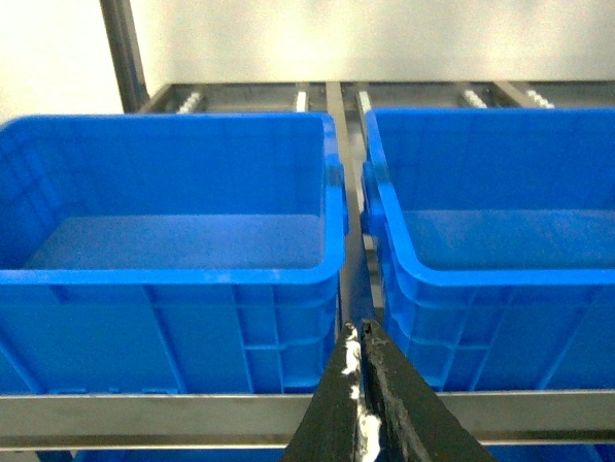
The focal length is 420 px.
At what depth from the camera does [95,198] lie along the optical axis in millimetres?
615

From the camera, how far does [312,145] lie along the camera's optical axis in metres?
0.550

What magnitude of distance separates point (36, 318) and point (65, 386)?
0.318 feet

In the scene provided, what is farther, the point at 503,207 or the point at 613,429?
the point at 503,207

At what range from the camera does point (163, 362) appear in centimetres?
35.1

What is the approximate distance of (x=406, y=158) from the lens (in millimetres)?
562

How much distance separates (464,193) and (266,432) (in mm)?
416

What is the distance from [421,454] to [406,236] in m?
0.264

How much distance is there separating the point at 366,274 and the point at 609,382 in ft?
0.826

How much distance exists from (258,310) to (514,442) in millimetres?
302

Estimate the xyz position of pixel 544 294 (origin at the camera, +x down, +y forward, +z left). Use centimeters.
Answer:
(4.5, 28.9, -16.9)

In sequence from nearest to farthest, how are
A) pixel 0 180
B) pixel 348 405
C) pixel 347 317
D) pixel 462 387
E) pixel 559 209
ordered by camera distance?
pixel 348 405
pixel 462 387
pixel 347 317
pixel 0 180
pixel 559 209

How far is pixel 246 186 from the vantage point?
1.945 ft

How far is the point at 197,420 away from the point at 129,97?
0.815 m

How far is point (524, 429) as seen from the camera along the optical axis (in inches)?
15.63

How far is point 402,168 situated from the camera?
22.52 inches

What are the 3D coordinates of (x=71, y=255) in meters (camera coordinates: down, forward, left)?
(0.033, 0.565, 0.314)

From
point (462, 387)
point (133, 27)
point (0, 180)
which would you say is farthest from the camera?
point (133, 27)

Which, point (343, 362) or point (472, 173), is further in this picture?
point (472, 173)

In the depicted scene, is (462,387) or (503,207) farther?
(503,207)

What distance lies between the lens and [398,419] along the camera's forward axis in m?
0.071

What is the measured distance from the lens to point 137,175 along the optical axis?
59.1 cm

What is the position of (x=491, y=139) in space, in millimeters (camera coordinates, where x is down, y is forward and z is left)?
(-121, 545, -245)
